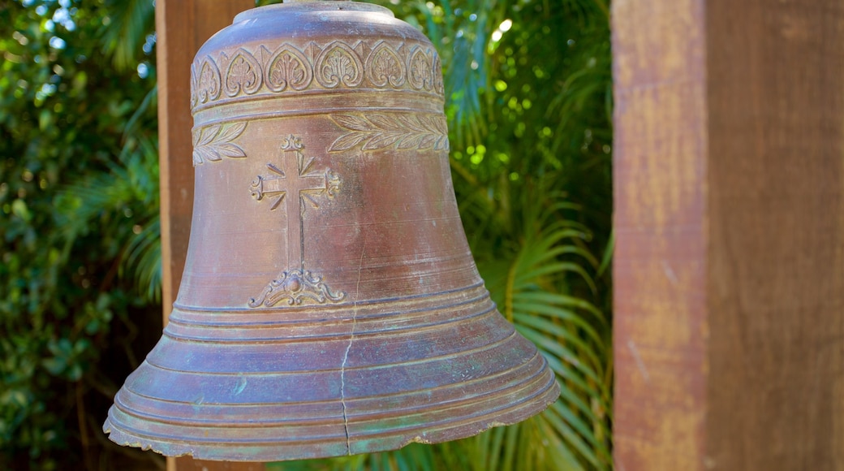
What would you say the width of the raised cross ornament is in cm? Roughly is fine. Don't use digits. Six centimetres.
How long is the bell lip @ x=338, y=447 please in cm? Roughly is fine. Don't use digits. Thirty-four centimetres.
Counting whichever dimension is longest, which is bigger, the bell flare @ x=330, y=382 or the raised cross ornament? The bell flare.
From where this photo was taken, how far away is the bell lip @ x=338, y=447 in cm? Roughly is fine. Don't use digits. Eighty-seven centimetres.
